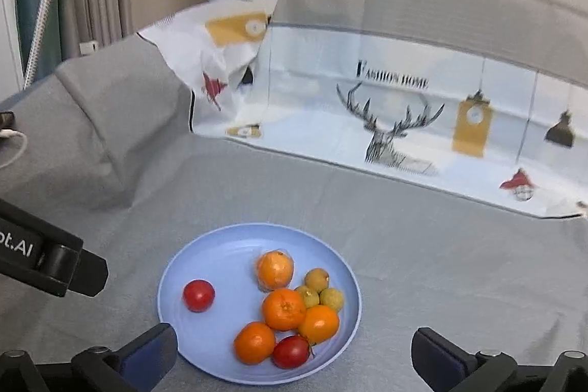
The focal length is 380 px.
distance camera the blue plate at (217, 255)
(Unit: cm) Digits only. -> 40.5
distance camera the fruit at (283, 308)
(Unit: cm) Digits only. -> 31.9
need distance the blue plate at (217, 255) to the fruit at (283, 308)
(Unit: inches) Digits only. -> 4.7
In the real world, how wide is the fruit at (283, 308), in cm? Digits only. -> 3.9
